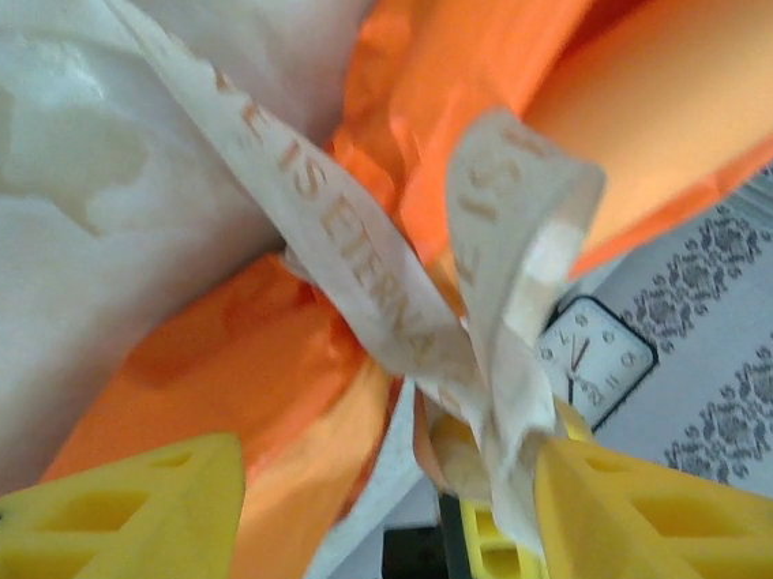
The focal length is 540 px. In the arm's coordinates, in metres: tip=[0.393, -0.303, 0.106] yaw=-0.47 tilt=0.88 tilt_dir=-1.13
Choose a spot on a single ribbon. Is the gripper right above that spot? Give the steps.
Single ribbon: pixel (353, 248)
Going straight down, the gripper lands at: (145, 196)
Offset right in the picture ≈ 0.027 m
Offset up in the picture ≈ -0.001 m
Picture right, in the arm's axes = (cos(yaw), sin(yaw)) = (cos(-0.47), sin(-0.47)) = (0.892, -0.453)
Picture up, in the arm's axes = (-sin(yaw), cos(yaw)) = (0.453, 0.892)
Move = offset right × picture right + offset up × picture up = 0.027 × (0.892, -0.453) + (-0.001) × (0.453, 0.892) = (0.024, -0.013) m
Goal = tip + move = (0.393, -0.303) + (0.024, -0.013) = (0.417, -0.316) m
Length of the move = √(0.024² + (-0.013)²) = 0.027 m
Lined up (within 0.02 m)? 0.027 ≥ 0.02, so no
